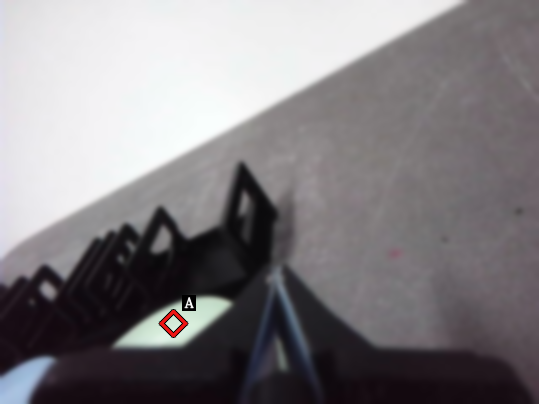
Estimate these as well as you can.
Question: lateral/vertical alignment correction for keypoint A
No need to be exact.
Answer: Move 8 cm to the left and 13 cm down.

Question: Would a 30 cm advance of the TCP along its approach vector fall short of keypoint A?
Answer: Nope

